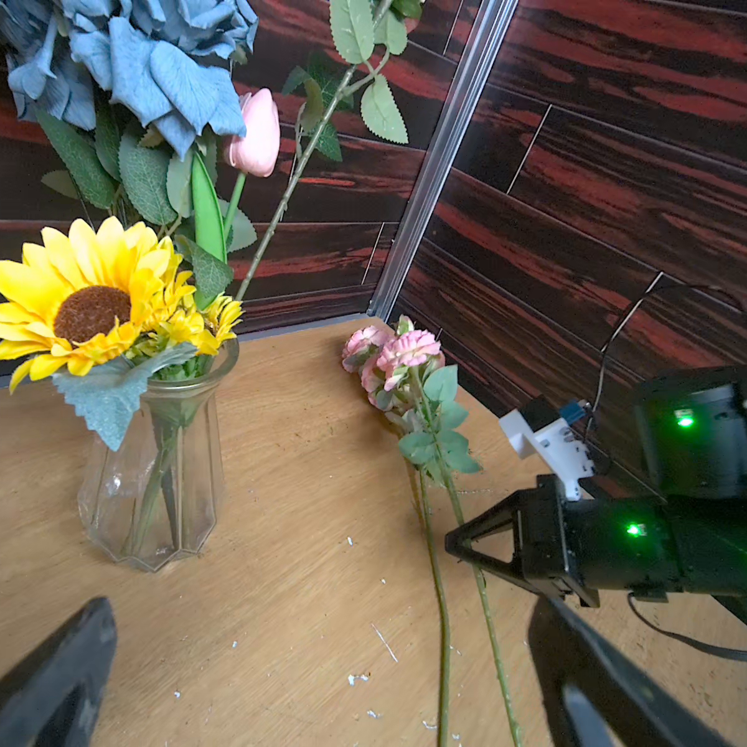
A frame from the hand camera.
How far forward along the gripper's pointing direction does the small pink bud sit relative to the gripper's fingertips (cm)?
21.9
What would it take, sideways and vertically, for the arm to point at the small pink bud (cm)? Count right and down as positive.
[-3.4, -9.8]
